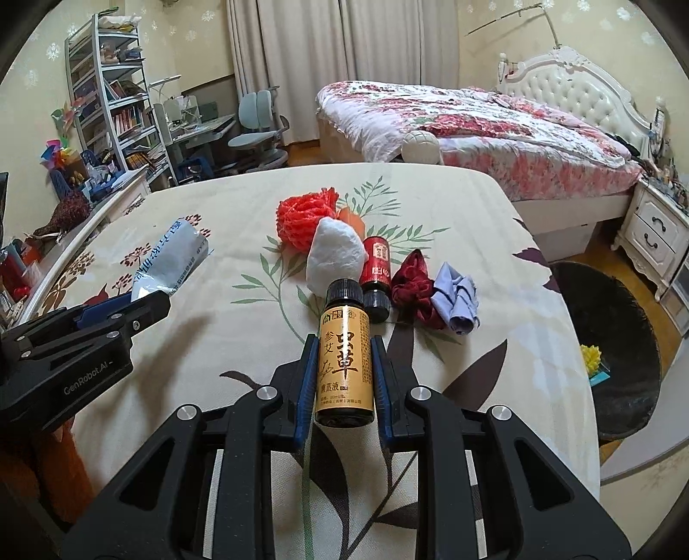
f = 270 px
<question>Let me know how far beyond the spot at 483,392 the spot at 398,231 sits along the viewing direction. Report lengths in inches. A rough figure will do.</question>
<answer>About 5 inches</answer>
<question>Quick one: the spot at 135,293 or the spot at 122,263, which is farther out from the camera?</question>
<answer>The spot at 122,263</answer>
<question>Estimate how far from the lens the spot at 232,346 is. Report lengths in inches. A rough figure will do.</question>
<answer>About 7 inches</answer>
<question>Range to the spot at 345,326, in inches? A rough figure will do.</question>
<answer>About 4 inches</answer>
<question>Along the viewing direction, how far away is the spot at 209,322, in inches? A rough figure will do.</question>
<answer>About 7 inches</answer>
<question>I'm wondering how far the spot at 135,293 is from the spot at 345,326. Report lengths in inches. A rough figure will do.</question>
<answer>About 5 inches</answer>
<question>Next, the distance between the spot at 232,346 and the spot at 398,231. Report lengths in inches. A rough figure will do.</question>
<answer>About 7 inches</answer>
